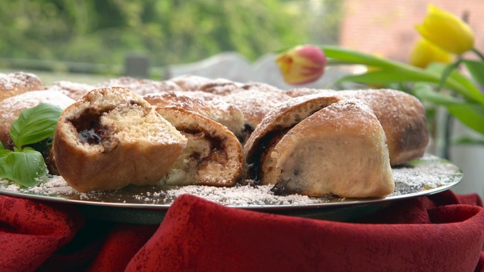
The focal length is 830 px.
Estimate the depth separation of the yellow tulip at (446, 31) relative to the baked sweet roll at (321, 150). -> around 27.6 cm
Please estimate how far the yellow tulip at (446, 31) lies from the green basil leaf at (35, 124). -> around 41.6 cm
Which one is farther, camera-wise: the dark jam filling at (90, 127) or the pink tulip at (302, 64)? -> the pink tulip
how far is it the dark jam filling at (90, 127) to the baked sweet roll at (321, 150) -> around 14.1 cm
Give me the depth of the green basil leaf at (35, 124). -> around 53.7 cm
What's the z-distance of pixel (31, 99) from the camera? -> around 57.7 cm
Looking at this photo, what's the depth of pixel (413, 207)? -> around 52.7 cm
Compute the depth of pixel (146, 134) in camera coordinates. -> around 50.5 cm
